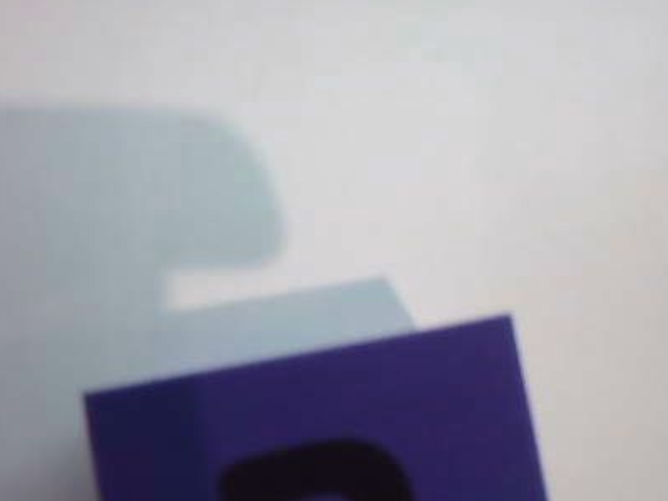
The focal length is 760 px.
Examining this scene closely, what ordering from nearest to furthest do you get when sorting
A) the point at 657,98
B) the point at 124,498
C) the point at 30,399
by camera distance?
1. the point at 124,498
2. the point at 30,399
3. the point at 657,98

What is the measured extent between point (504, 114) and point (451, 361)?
0.073 metres

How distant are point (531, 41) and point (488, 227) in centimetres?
3.8

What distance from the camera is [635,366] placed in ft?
0.464

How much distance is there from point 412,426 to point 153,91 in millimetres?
83

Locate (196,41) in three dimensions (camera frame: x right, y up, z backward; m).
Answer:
(-0.024, 0.037, -0.142)

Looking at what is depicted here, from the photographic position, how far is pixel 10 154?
136 millimetres

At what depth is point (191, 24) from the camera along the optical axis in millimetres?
143

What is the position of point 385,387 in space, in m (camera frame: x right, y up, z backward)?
(0.006, -0.016, -0.086)

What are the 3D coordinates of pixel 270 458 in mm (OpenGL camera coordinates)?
(-7, -23, -84)

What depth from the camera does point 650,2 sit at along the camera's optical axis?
0.153 meters

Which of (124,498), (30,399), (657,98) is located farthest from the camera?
(657,98)

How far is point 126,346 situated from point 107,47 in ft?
0.171

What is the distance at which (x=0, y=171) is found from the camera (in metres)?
0.136

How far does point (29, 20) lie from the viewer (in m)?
0.140

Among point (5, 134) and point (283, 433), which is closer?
point (283, 433)

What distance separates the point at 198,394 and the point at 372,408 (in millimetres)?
19

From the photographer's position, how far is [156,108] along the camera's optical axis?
14.0 centimetres

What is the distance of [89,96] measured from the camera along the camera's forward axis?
0.139 m

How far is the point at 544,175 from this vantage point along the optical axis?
14.5 centimetres

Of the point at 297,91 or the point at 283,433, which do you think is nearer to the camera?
the point at 283,433

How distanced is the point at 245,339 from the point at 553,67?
0.260ft

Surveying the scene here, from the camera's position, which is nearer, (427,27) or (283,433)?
(283,433)
